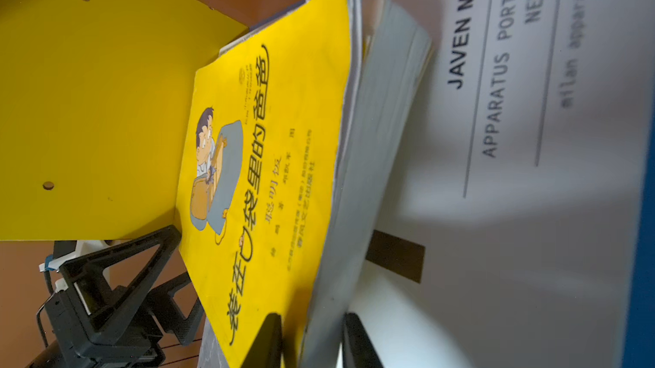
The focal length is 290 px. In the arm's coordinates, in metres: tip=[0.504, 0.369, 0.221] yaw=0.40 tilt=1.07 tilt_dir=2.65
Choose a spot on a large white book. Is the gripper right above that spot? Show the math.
Large white book: pixel (511, 225)
Going straight down, the gripper lands at: (307, 328)
Offset right in the picture ≈ 0.054 m
Offset up in the picture ≈ 0.028 m
Picture right, in the arm's axes = (cos(yaw), sin(yaw)) = (cos(0.40), sin(0.40)) = (0.921, 0.389)
Picture up, in the arm's axes = (-sin(yaw), cos(yaw)) = (-0.389, 0.921)
Move = offset right × picture right + offset up × picture up = 0.054 × (0.921, 0.389) + 0.028 × (-0.389, 0.921) = (0.039, 0.047) m
Target = tip + move = (0.504, 0.369) + (0.039, 0.047) = (0.543, 0.416) m
Distance to move = √(0.039² + 0.047²) = 0.061 m
Lined up (within 0.02 m)? 0.061 ≥ 0.02, so no
